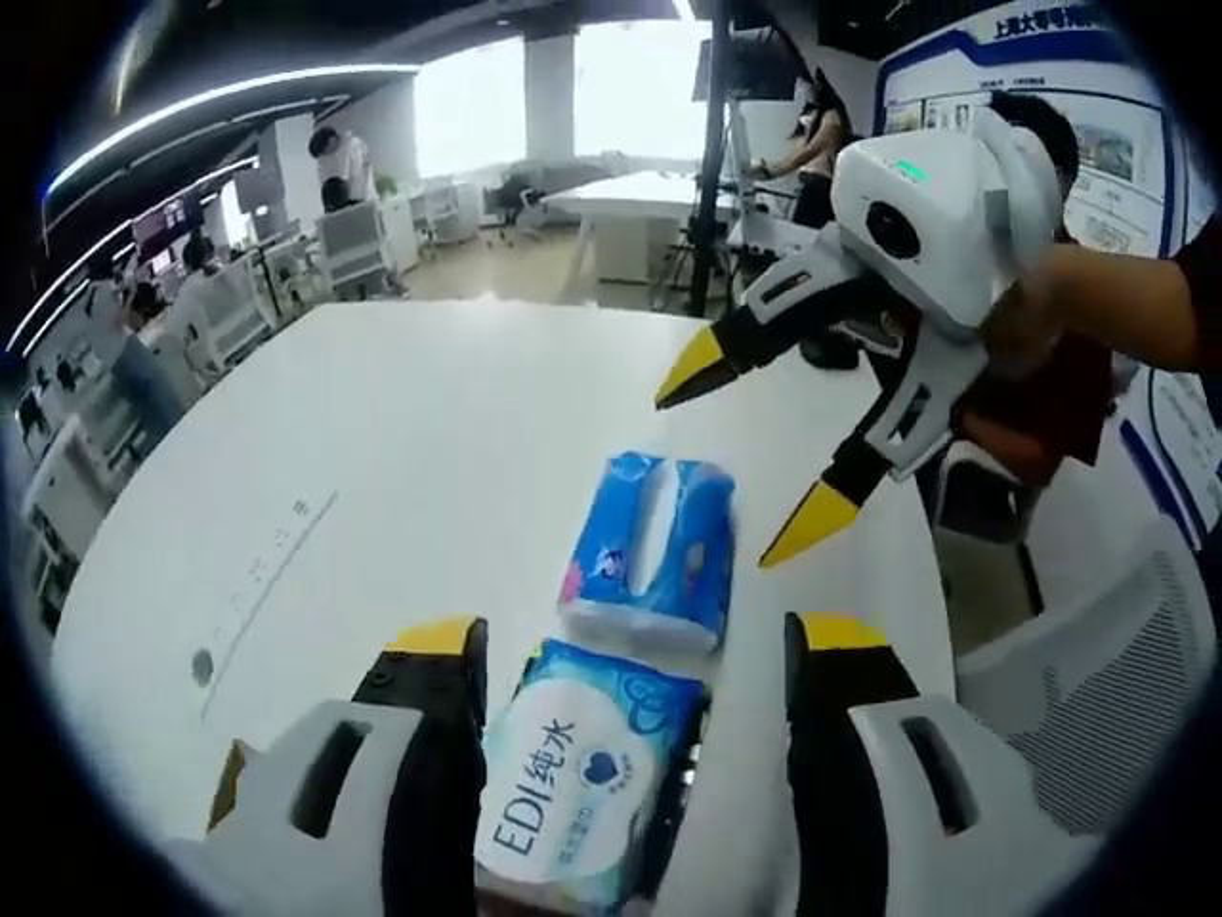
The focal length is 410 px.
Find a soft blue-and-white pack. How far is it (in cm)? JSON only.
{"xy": [676, 606], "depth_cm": 21.0}
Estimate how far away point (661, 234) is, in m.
2.50
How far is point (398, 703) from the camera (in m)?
0.06
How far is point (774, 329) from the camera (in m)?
0.17
